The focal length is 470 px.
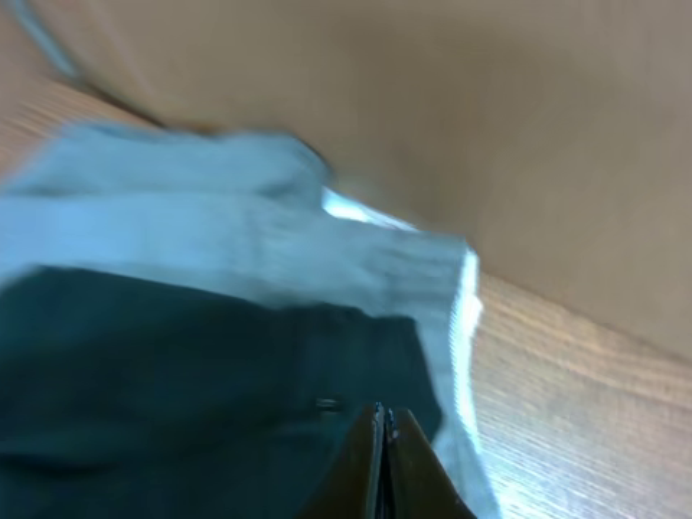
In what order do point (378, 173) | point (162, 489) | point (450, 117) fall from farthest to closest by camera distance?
point (378, 173)
point (450, 117)
point (162, 489)

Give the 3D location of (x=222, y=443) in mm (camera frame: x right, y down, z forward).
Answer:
(-54, 81, 211)

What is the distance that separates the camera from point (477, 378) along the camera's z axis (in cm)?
32.5

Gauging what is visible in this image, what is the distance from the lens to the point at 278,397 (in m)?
0.219

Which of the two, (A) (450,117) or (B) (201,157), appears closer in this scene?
(A) (450,117)

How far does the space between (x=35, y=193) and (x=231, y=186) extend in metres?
0.111

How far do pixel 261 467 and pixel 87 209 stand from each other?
6.37 inches

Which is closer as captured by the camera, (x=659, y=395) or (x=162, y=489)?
(x=162, y=489)

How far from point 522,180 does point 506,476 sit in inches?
7.61

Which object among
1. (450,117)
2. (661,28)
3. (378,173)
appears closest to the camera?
(661,28)

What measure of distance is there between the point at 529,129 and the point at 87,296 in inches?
8.69

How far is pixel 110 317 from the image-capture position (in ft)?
0.734

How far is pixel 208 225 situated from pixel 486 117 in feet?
0.495

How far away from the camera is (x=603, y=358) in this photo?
33.5cm

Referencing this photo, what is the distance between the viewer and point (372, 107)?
24.9 cm

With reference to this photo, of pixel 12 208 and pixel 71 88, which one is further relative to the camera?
pixel 71 88

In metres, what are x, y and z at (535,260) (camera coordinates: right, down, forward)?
(0.125, 0.001, 0.300)

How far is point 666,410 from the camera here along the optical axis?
1.047 feet

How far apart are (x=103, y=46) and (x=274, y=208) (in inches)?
7.37

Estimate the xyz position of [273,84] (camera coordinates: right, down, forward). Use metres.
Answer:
(-0.041, -0.101, 0.274)

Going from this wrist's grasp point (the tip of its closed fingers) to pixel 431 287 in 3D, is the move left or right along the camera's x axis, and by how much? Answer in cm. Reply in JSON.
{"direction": "right", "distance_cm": 3.8}

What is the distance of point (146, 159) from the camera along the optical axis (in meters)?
0.271

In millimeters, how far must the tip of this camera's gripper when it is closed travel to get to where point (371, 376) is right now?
142

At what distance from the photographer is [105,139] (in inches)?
11.33

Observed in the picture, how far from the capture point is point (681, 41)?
0.146 m

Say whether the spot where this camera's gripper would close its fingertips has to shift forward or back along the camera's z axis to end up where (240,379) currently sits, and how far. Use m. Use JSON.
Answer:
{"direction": "forward", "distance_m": 0.122}

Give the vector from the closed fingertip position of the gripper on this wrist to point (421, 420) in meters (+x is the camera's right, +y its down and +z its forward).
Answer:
(0.032, 0.049, 0.144)
